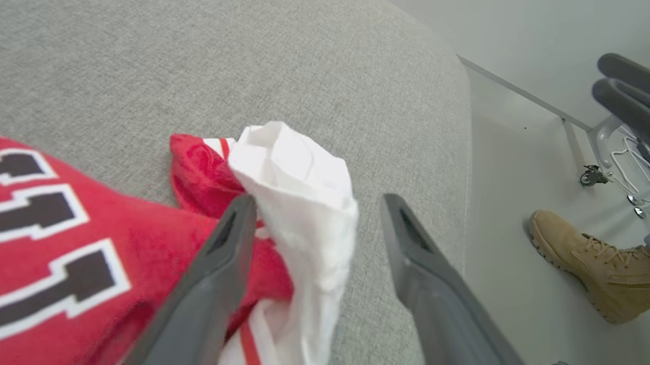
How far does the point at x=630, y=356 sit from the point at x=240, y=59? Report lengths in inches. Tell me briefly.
Somewhere around 37.0 inches.
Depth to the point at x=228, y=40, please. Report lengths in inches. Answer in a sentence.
I'd estimate 9.8 inches.
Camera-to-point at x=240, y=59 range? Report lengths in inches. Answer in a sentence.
It's 9.5 inches away.
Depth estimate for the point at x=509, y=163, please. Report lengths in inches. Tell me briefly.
Close to 36.1 inches.
